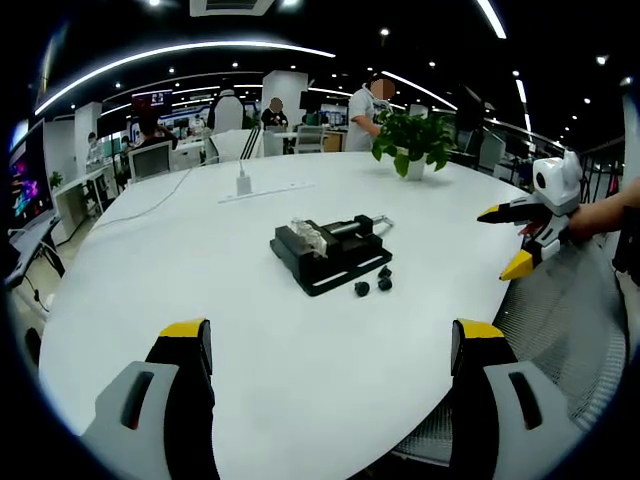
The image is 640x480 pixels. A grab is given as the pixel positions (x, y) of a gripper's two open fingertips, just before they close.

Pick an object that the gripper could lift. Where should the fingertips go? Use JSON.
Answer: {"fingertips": [[345, 288], [376, 294]]}

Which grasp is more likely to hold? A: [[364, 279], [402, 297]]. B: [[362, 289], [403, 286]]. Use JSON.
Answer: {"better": "A", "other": "blocked"}

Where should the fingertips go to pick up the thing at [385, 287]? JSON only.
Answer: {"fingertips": [[374, 281], [395, 292]]}

